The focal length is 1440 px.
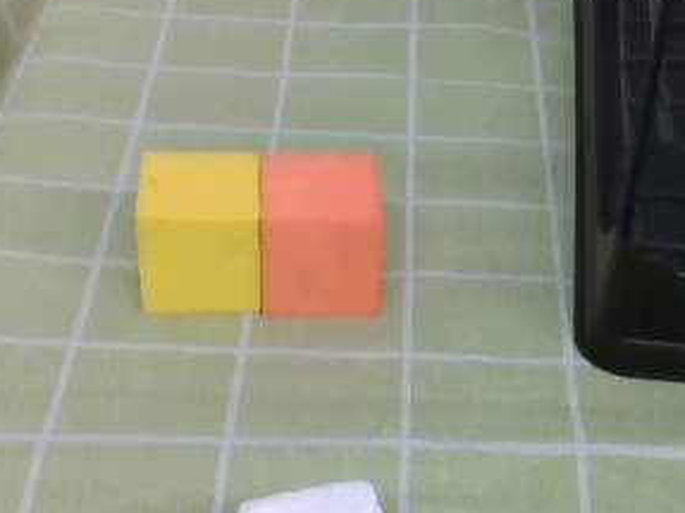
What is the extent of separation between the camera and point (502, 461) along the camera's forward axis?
417 mm

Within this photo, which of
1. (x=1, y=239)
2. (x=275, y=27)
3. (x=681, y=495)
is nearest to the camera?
(x=681, y=495)

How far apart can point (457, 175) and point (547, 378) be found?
0.121 m

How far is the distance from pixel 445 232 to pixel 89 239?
0.403ft

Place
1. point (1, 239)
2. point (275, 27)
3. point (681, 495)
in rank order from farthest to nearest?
point (275, 27) → point (1, 239) → point (681, 495)

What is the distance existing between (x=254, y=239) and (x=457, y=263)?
7.9 cm

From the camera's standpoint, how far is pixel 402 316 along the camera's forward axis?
47.3cm

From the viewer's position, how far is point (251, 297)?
46.9cm

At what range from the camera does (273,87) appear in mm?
596

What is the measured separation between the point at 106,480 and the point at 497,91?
26.2 cm

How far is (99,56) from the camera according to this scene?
2.015 feet

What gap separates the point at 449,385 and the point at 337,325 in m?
0.046

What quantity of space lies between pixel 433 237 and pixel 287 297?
0.068 m

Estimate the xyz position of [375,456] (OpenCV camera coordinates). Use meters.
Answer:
(0.009, 0.058, 0.418)

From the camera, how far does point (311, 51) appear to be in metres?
0.621

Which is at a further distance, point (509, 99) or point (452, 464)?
point (509, 99)

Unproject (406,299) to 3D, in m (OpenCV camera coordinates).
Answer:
(0.021, 0.014, 0.480)

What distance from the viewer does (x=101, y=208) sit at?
0.524 m

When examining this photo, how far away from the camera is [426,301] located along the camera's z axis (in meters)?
0.480

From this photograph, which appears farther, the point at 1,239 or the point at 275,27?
the point at 275,27

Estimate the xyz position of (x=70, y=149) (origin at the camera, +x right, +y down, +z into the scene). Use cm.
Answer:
(-10.1, -3.9, 55.5)

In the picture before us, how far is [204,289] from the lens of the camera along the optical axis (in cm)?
46.7
